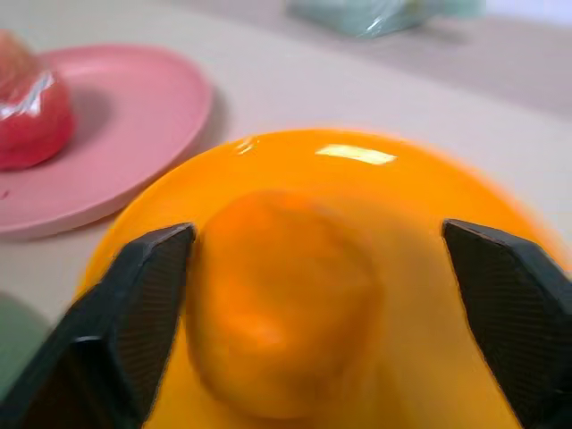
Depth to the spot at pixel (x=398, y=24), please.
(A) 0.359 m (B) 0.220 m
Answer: (A)
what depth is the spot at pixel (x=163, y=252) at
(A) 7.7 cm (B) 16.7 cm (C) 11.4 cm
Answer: (A)
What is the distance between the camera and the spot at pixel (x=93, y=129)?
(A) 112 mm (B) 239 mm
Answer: (B)
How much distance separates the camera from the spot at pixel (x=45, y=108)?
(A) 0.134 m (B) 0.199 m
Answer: (B)
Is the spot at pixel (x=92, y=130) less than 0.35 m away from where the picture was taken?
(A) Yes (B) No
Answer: (A)
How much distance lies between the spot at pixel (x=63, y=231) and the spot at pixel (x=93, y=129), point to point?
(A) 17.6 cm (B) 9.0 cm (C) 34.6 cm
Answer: (B)
